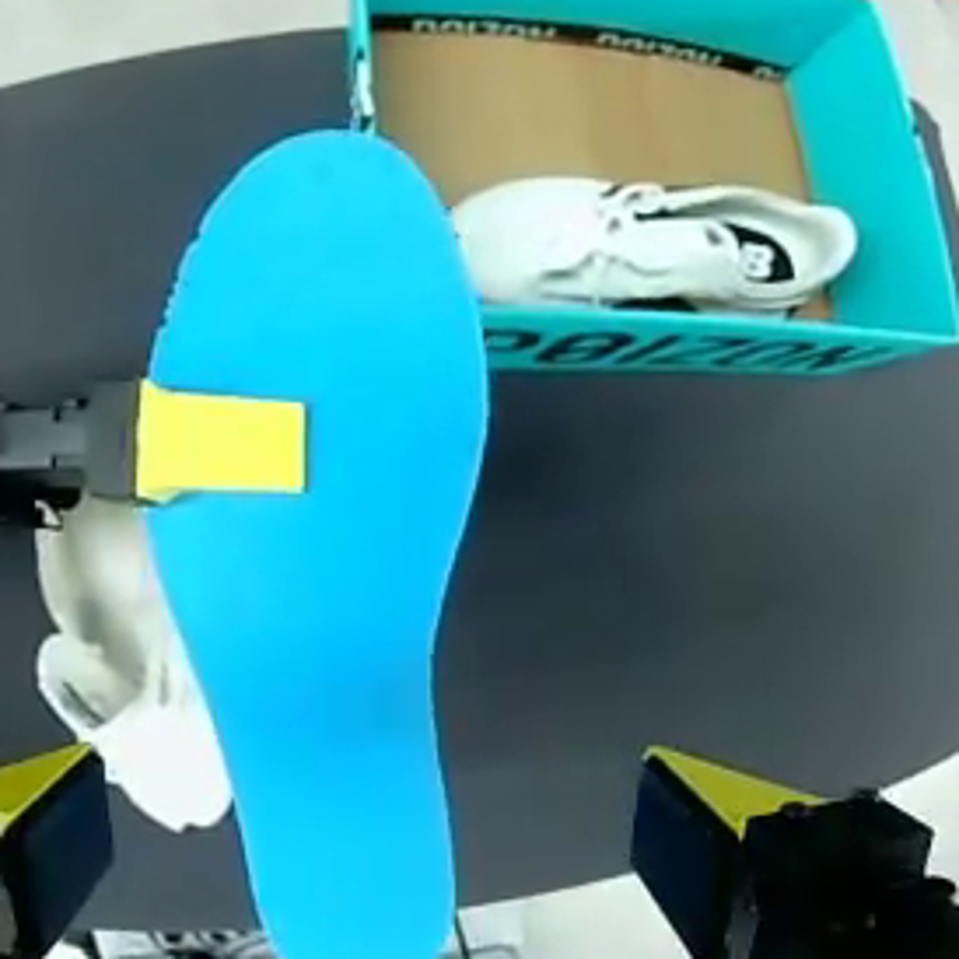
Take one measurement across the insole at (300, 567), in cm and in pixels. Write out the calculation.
Real size ≈ 7.4 cm
Opposite edges: (155, 567), (449, 567)
Apparent size = 449 − 155 = 294 px
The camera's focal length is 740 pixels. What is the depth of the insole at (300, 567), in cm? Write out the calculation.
Depth = focal length × real size ÷ apparent size = 740 × 7.4 ÷ 294 = 18.6 cm
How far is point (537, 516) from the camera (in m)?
0.525
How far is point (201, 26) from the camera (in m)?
1.282
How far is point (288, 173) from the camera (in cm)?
19.3
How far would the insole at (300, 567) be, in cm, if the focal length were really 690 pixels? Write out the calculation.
Depth = focal length × real size ÷ apparent size = 690 × 7.4 ÷ 294 = 17.4 cm
